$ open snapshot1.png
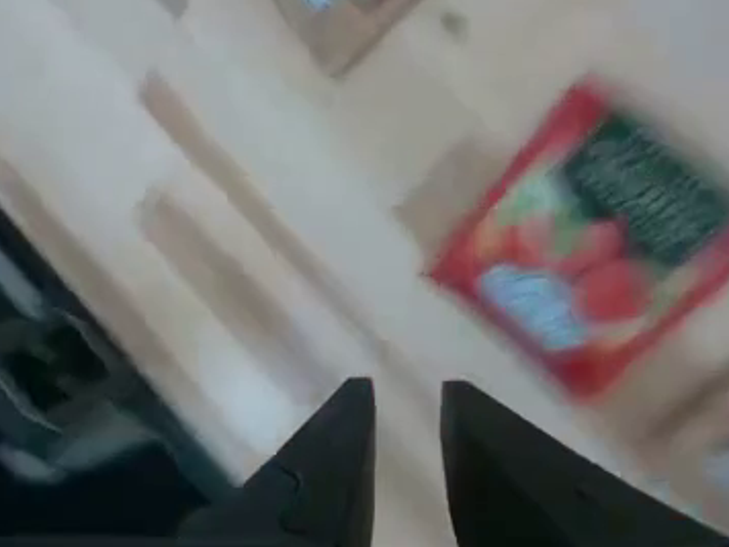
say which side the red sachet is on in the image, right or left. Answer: right
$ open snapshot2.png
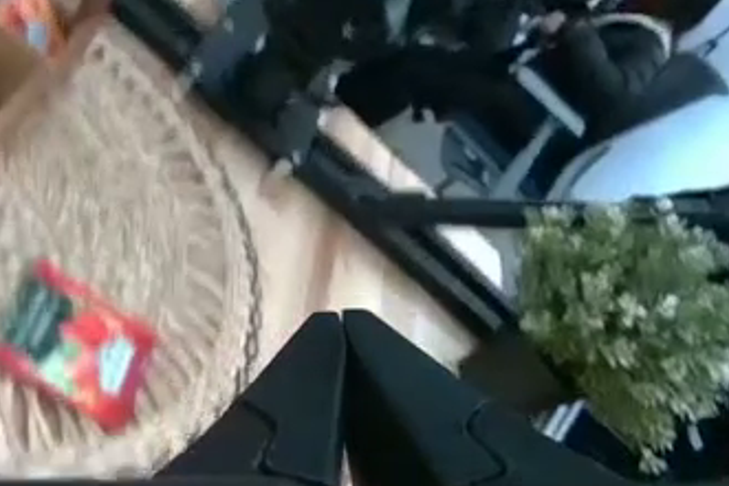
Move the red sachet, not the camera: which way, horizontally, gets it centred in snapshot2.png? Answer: right
